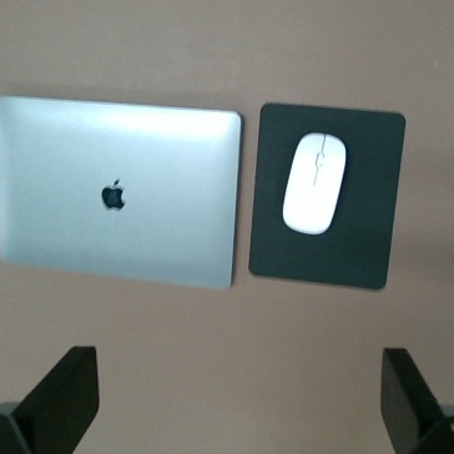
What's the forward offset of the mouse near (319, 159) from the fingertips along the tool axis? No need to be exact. It's 38 cm.
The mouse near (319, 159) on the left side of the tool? no
